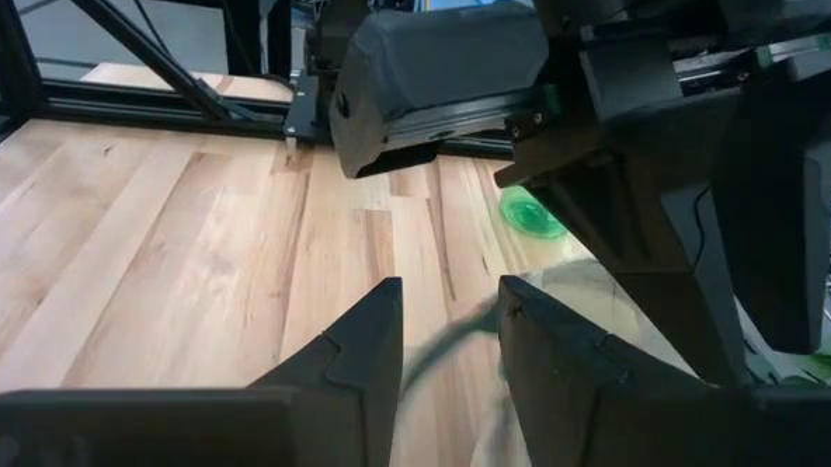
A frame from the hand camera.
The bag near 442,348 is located 27 cm from the end effector's fingertips.
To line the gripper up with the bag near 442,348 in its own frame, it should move 1 cm to the right and 17 cm down.
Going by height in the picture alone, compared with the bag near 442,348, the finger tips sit higher.
